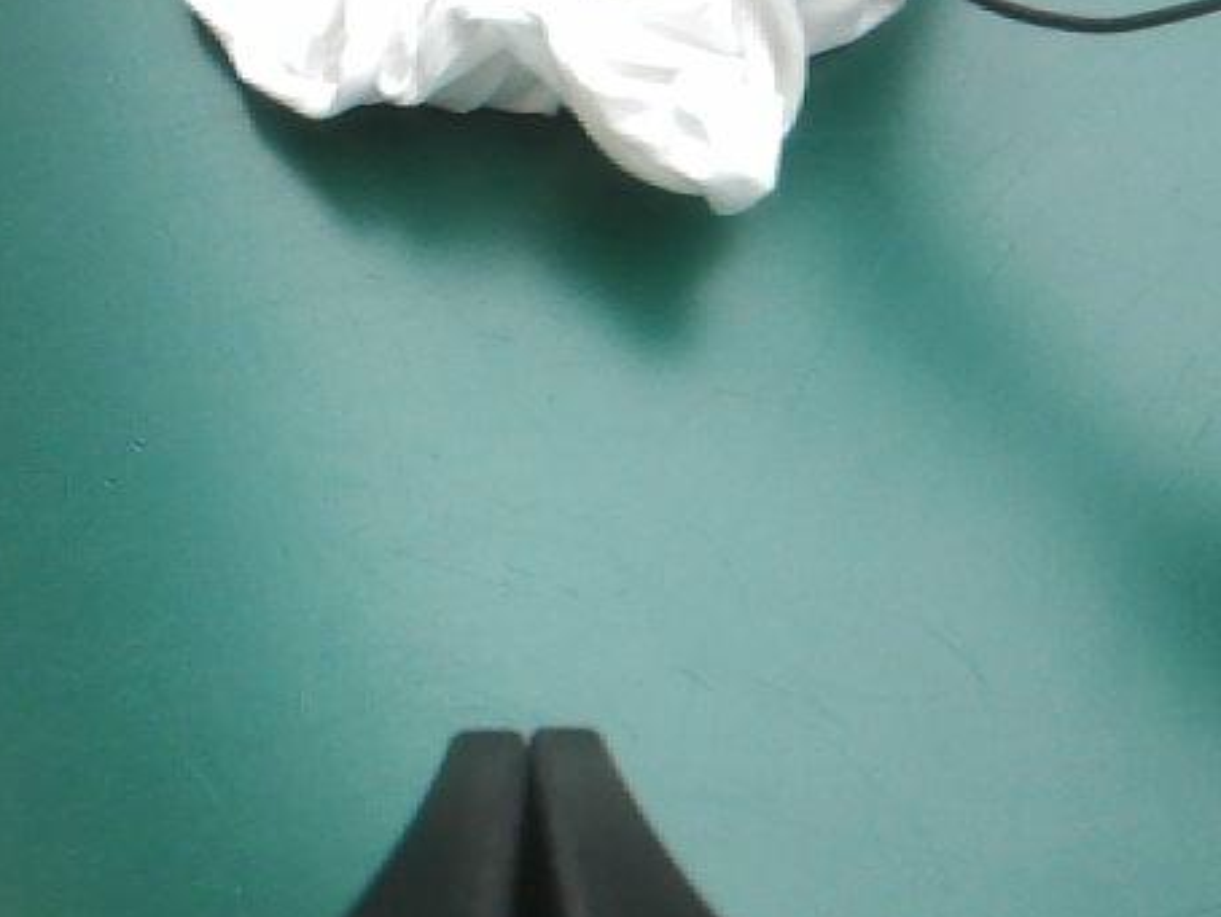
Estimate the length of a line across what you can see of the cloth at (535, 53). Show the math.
Physical span ~ 18.8 cm
Opposite edges: (227, 53), (816, 53)
Span in pixels = 816 - 227 = 589 px
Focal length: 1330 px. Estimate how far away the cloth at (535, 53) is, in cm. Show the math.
Distance = focal length * physical span / span in pixels = 1330 * 18.8 / 589 = 42.5 cm
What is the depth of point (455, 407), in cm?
40.7
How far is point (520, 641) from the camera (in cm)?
38.4
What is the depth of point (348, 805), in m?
0.37
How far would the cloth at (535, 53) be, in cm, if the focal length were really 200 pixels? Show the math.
Distance = focal length * physical span / span in pixels = 200 * 18.8 / 589 = 6.4 cm
